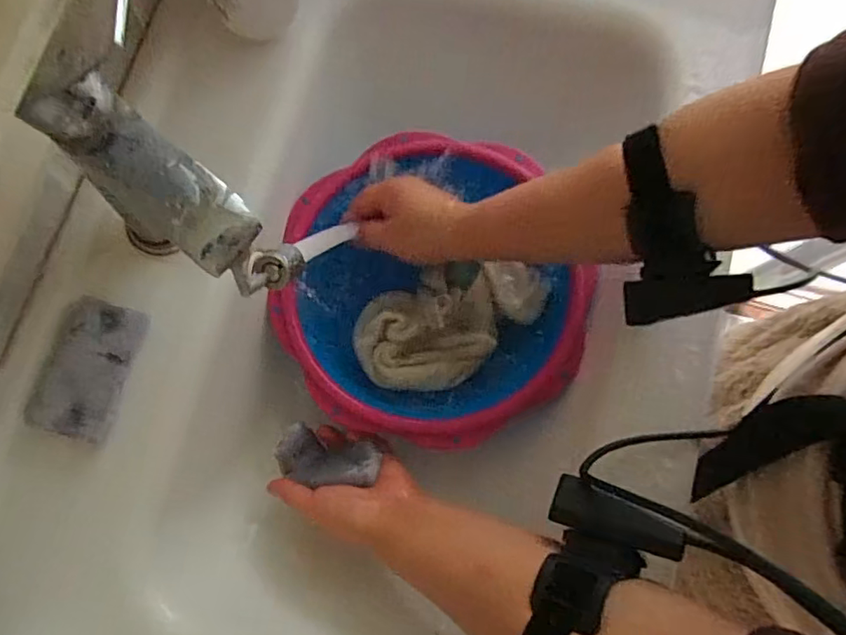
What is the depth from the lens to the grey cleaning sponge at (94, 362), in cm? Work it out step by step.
Edges: (111, 303), (59, 436)
Physical size parallel to the image plane ≈ 10.1 cm
Size in the image = √((111 − 59)² + (436 − 303)²) = 143 px
Focal length ≈ 540 px
Depth = focal length × physical size ÷ size in the image = 540 × 10.1 ÷ 143 = 38.1 cm
